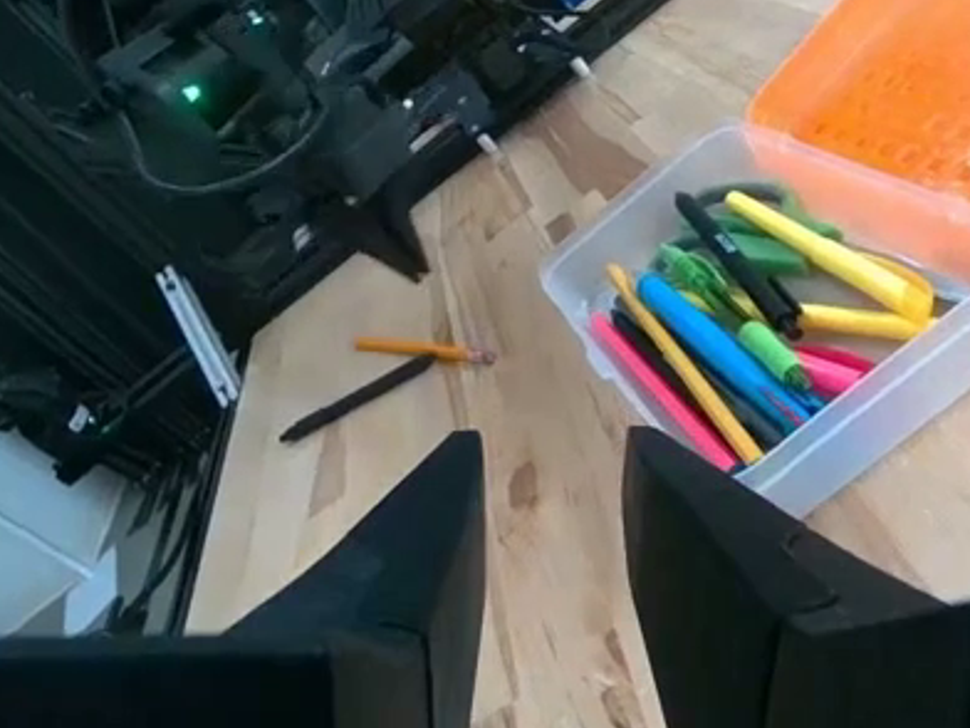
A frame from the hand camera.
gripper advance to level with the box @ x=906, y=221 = 0.204 m
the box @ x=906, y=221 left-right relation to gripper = Right
